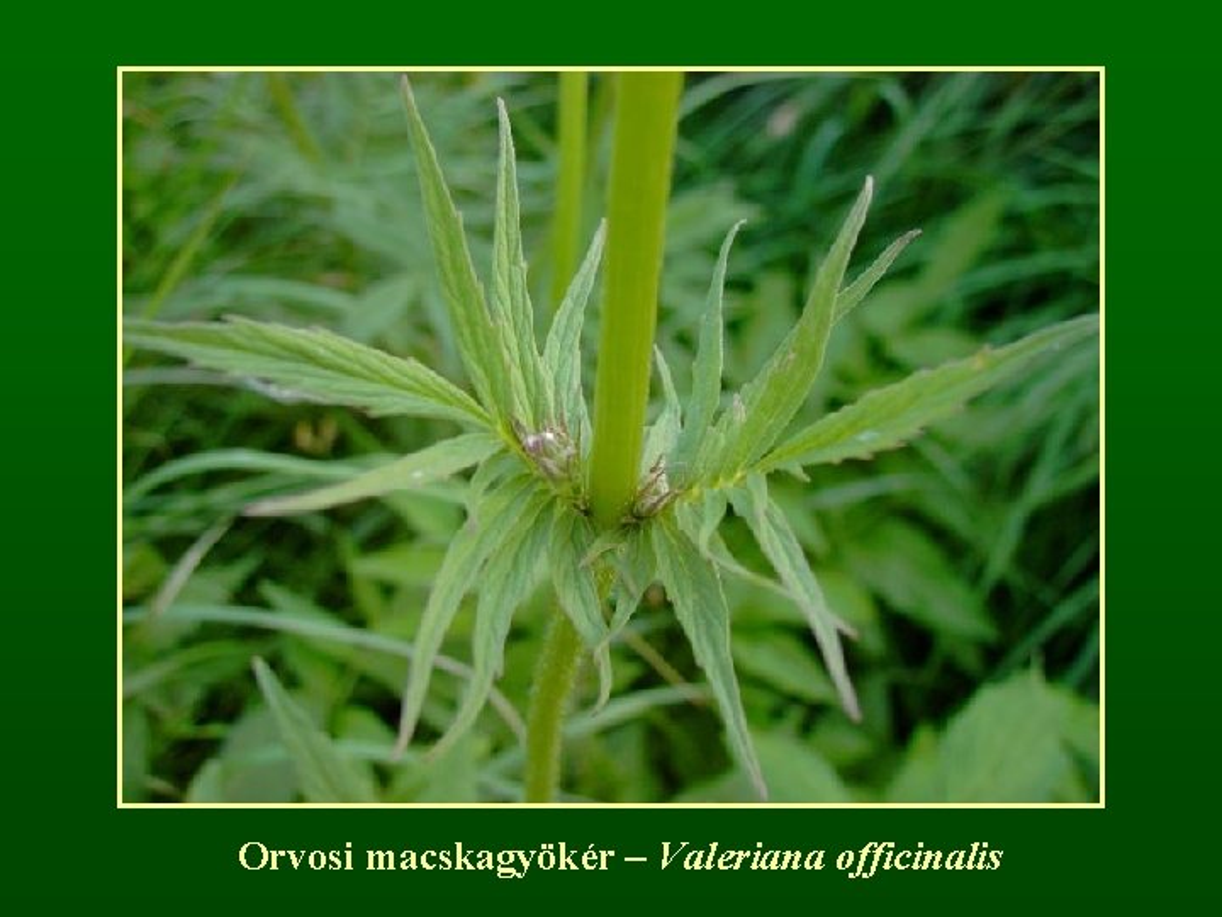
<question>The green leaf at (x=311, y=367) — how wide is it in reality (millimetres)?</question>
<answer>~9 mm</answer>
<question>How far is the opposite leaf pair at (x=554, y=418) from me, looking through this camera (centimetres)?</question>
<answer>~31.3 cm</answer>
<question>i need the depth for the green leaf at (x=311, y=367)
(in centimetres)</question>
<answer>~28.6 cm</answer>
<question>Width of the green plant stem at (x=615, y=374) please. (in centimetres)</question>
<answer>~0.7 cm</answer>
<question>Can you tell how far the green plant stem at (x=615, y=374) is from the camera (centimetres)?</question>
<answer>~29.3 cm</answer>
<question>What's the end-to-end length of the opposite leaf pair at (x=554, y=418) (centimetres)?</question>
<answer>~14.1 cm</answer>
